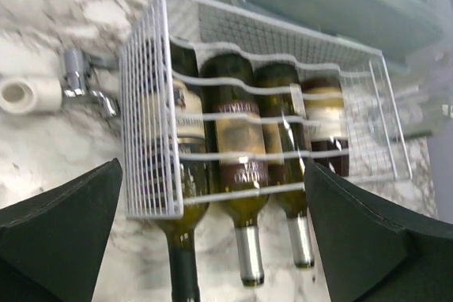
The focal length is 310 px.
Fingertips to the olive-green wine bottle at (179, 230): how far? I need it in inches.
7.8in
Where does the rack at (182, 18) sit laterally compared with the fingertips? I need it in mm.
left by 58mm
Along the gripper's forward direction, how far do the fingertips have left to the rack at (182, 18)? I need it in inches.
13.1in
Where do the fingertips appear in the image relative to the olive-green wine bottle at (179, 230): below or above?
above
